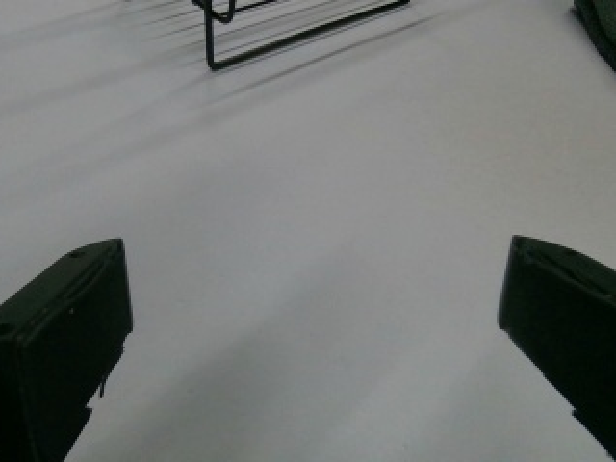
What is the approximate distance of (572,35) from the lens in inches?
13.80

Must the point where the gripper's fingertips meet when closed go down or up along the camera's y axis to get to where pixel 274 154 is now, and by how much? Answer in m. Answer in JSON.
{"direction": "up", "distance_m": 0.045}

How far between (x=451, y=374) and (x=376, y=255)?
54 millimetres

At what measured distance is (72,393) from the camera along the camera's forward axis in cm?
6.9

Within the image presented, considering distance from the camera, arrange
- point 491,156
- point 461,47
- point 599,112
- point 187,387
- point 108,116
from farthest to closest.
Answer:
1. point 461,47
2. point 599,112
3. point 491,156
4. point 108,116
5. point 187,387

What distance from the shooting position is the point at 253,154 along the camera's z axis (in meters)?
0.21

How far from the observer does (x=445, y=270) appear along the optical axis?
0.18m

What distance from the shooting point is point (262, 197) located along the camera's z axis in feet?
0.63

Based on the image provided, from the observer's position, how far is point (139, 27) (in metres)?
0.26

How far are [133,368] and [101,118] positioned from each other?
0.445 ft

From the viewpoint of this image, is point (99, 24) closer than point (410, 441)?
No

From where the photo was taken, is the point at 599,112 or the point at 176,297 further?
the point at 599,112

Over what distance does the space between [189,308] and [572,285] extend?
0.12m

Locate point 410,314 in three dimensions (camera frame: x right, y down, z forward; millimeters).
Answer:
(40, 33, 166)

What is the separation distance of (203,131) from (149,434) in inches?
5.67

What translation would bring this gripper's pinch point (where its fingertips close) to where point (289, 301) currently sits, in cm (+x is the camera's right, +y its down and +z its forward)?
(-0.8, 2.1, 4.7)

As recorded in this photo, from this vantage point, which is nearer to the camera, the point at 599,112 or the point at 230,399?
the point at 230,399

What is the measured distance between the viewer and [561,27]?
0.36m

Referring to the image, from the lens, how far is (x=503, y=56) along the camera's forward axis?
1.021 ft

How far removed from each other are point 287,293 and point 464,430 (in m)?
0.07

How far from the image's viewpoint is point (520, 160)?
23.9 centimetres

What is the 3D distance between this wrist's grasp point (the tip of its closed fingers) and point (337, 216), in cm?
8.1

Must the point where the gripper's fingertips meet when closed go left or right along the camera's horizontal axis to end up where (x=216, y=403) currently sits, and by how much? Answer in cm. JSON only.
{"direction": "left", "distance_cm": 3.0}

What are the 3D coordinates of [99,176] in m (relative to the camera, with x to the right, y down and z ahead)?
(-0.095, -0.025, 0.182)

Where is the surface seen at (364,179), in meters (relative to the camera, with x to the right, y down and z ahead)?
(0.028, -0.025, 0.209)

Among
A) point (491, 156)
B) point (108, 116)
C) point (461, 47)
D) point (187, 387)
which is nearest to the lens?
point (187, 387)

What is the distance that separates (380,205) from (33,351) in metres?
0.16
